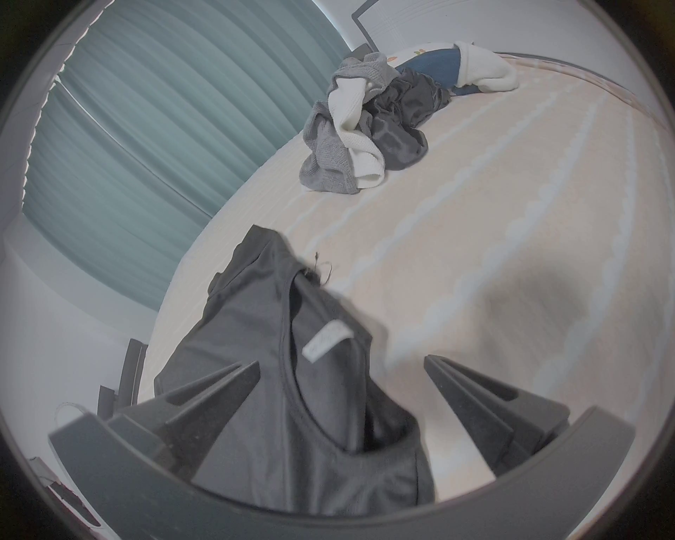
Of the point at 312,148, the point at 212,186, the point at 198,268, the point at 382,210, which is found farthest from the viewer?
the point at 212,186

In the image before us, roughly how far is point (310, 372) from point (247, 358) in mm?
90

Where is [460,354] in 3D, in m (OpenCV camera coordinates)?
(0.073, 0.050, 0.090)

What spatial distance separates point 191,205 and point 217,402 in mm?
1724

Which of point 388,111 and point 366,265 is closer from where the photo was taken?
point 366,265

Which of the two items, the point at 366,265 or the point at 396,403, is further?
the point at 366,265

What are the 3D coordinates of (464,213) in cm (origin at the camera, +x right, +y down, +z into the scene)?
(10.7, -4.7, 13.0)

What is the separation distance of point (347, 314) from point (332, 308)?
0.52 inches

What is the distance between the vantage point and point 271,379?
0.14 metres

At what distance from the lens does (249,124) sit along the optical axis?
3.294 feet

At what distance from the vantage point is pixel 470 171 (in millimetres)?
143

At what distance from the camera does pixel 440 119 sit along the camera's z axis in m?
0.22

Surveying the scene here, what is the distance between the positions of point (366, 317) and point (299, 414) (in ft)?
0.30

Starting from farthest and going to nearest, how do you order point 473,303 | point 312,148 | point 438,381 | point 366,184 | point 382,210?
point 312,148 → point 366,184 → point 382,210 → point 473,303 → point 438,381

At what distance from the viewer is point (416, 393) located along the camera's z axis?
9.2 centimetres

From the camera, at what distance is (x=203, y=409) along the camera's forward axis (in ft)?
0.15

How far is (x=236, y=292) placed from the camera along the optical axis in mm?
257

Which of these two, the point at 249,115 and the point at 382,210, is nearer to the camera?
the point at 382,210

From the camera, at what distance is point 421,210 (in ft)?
0.52

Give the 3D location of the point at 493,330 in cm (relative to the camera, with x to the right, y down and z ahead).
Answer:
(9.3, 3.6, 8.4)

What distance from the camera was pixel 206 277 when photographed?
429mm

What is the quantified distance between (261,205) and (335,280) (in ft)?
1.26

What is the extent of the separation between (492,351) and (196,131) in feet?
5.57
